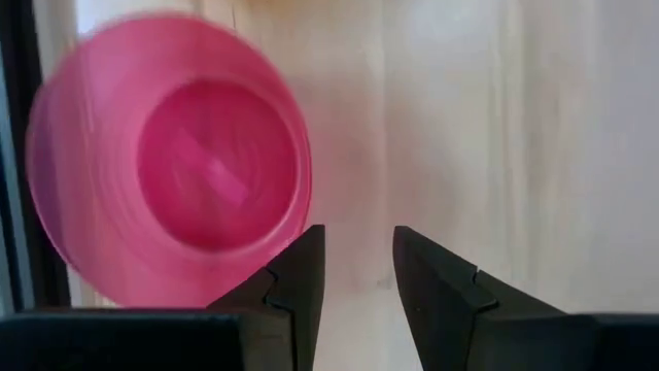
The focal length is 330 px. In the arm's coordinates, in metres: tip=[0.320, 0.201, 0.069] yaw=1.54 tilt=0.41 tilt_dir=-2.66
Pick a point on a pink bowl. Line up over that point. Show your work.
Pink bowl: pixel (169, 160)
Spot straight below the gripper: (377, 228)
Error right in the picture: about -0.107 m
Error up in the picture: about 0.035 m
Picture right, in the arm's axes = (cos(yaw), sin(yaw)) = (cos(1.54), sin(1.54)) = (0.031, 1.000)
Picture up, in the arm's axes = (-sin(yaw), cos(yaw)) = (-1.000, 0.031)
Move = error right * picture right + error up * picture up = -0.107 * (0.031, 1.000) + 0.035 * (-1.000, 0.031) = (-0.038, -0.106) m
Goal = tip + move = (0.320, 0.201) + (-0.038, -0.106) = (0.282, 0.095) m
Distance to move = sqrt((-0.038)^2 + (-0.106)^2) = 0.113 m
Already lined up (within 0.02 m)? 0.113 >= 0.02, so no
